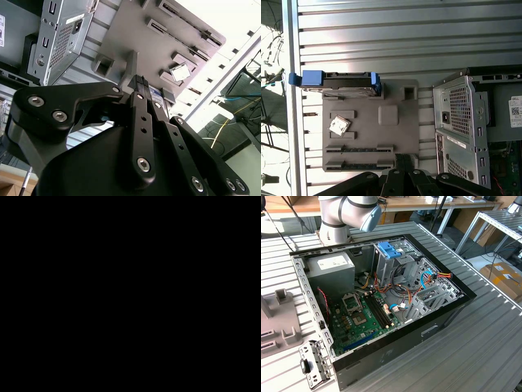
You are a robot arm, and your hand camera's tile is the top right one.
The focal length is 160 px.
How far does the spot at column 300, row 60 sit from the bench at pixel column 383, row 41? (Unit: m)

approx. 0.199 meters

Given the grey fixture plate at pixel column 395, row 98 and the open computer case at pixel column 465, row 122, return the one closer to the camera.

the open computer case

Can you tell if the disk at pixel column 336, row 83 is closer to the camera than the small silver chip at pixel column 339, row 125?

yes

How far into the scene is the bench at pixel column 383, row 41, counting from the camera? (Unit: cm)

approx. 38.0 centimeters

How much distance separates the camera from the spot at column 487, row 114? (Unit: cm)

approx. 20.5 centimeters

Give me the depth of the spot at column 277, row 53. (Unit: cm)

approx. 118.9 centimeters

